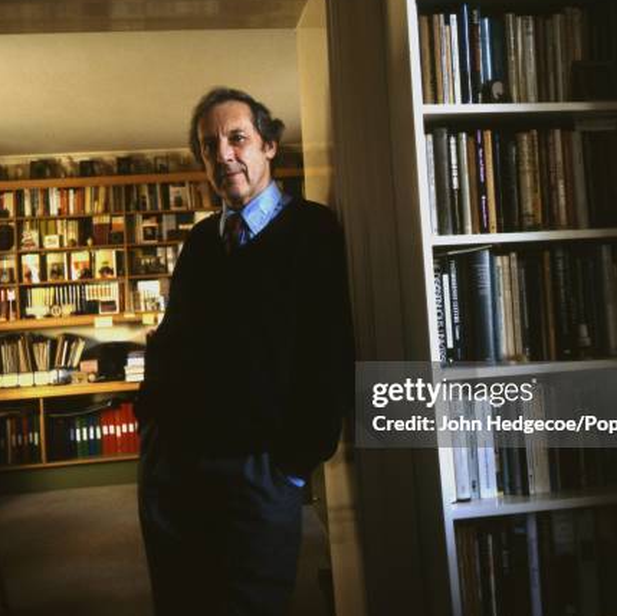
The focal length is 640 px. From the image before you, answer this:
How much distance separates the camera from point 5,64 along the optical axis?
3.18m

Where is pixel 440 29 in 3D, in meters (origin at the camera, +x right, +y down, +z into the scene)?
(0.30, -0.63, 1.43)

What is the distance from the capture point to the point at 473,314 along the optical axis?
4.82 ft

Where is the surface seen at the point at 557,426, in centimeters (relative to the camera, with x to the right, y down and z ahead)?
(57, 27, 153)

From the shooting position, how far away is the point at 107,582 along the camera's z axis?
10.5 feet

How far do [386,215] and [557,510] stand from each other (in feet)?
2.56

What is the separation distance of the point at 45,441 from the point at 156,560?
369 cm

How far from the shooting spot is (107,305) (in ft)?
16.8

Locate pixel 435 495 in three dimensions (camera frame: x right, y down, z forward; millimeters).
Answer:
(279, 413, 1471)

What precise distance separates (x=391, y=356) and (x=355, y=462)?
10.7 inches

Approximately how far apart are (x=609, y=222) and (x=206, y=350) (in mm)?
976

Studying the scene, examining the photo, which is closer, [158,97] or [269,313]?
[269,313]

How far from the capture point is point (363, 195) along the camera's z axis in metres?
1.57

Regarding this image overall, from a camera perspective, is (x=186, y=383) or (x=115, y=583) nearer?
(x=186, y=383)

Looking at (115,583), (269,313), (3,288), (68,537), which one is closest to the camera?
(269,313)

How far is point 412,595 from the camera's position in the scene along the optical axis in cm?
159

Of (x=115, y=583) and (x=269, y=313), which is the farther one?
(x=115, y=583)

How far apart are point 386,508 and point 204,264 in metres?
0.75

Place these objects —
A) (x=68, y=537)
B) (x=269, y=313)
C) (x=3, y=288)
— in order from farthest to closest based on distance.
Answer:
(x=3, y=288), (x=68, y=537), (x=269, y=313)

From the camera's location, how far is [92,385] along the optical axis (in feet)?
16.1

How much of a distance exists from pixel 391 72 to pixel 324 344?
67cm

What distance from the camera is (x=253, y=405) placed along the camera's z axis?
1430mm

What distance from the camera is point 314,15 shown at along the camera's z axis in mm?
1694
